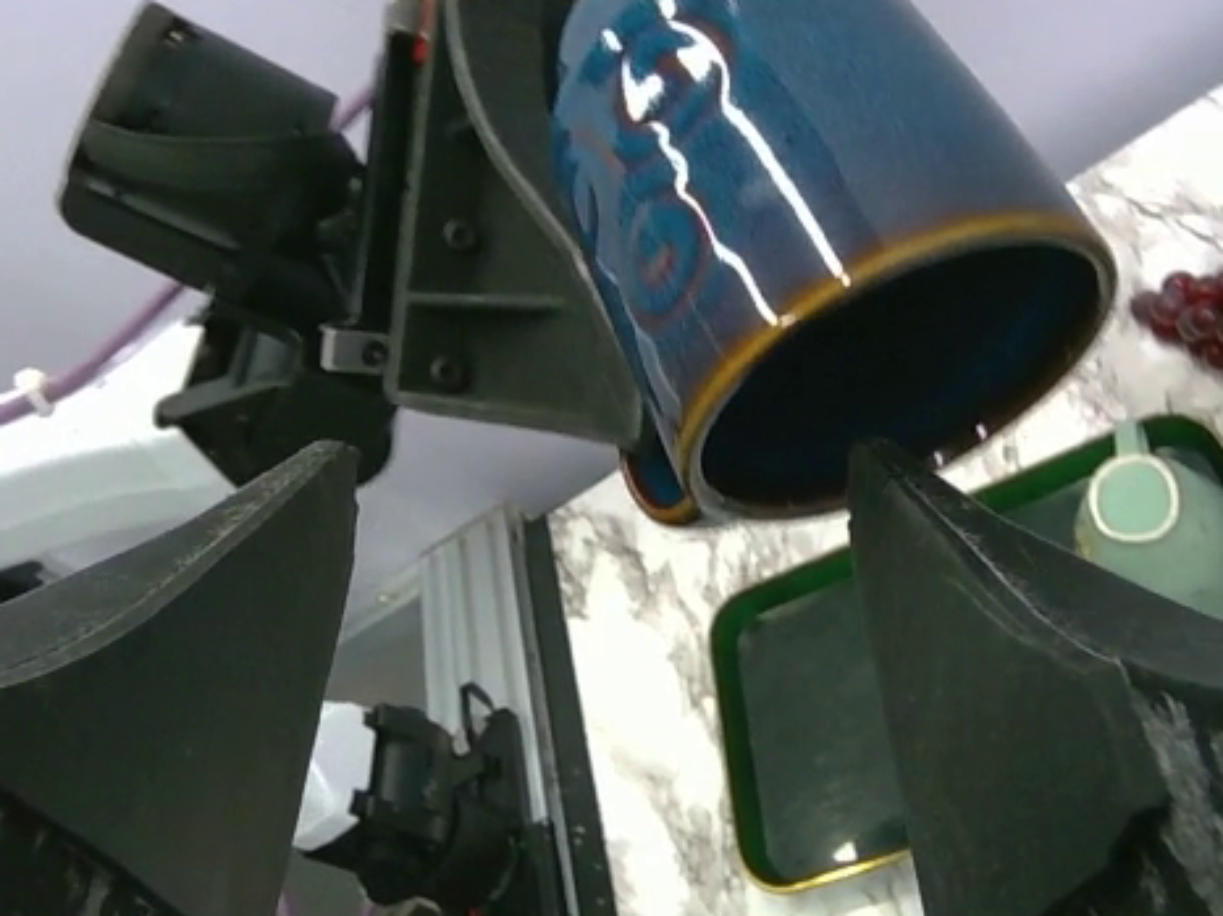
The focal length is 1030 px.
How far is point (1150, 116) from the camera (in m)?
0.774
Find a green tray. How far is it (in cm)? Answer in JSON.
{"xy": [812, 786], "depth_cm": 56.5}
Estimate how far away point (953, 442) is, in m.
0.164
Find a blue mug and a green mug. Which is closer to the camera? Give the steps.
Blue mug: at (835, 255), depth ≈ 11.5 cm
Green mug: at (1163, 528), depth ≈ 48.0 cm
Depths: 11.5 < 48.0
Answer: blue mug
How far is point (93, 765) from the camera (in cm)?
7.8
